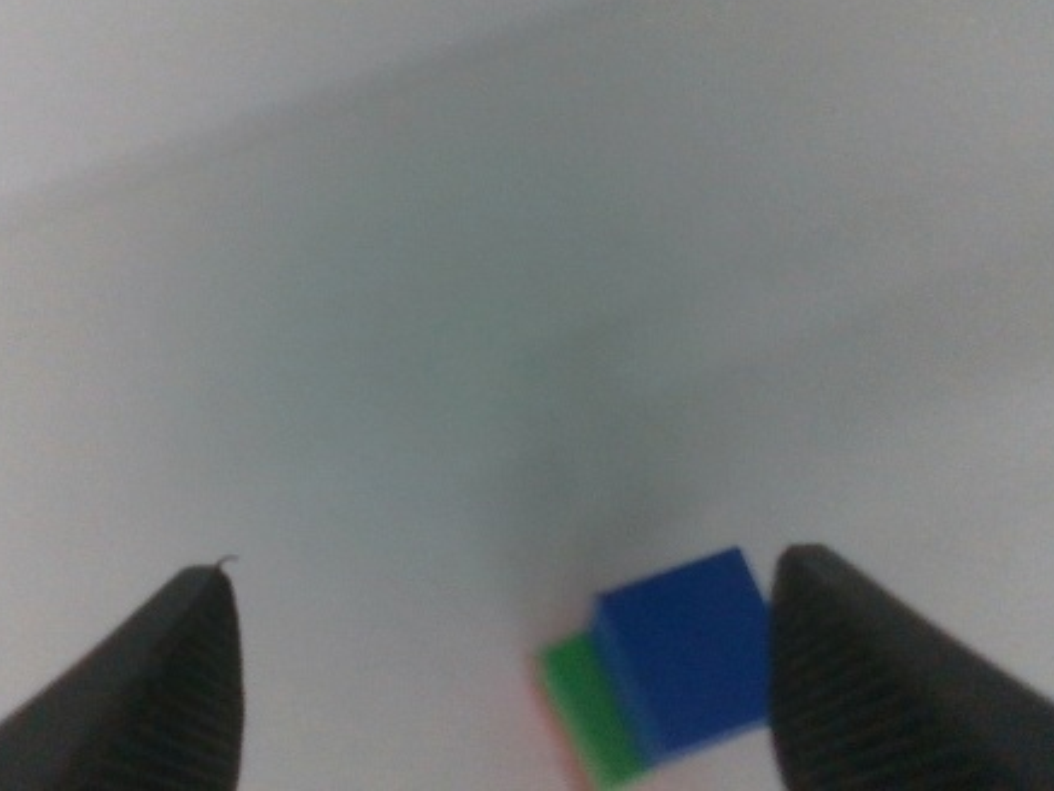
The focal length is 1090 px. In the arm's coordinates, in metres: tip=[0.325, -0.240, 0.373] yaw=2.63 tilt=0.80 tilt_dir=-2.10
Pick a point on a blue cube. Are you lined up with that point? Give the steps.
Blue cube: pixel (686, 649)
Going straight down, the gripper lands at: (487, 789)
Offset right in the image ≈ 0.061 m
Offset up in the image ≈ 0.031 m
Image right, in the arm's axes = (cos(yaw), sin(yaw)) = (cos(2.63), sin(2.63)) = (-0.872, 0.490)
Image up, in the arm's axes = (-sin(yaw), cos(yaw)) = (-0.490, -0.872)
Move = offset right × image right + offset up × image up = 0.061 × (-0.872, 0.490) + 0.031 × (-0.490, -0.872) = (-0.068, 0.003) m
New position = tip + move = (0.325, -0.240) + (-0.068, 0.003) = (0.257, -0.237) m
Distance to move = √((-0.068)² + 0.003²) = 0.068 m
Lined up (within 0.02 m)? 0.068 ≥ 0.02, so no
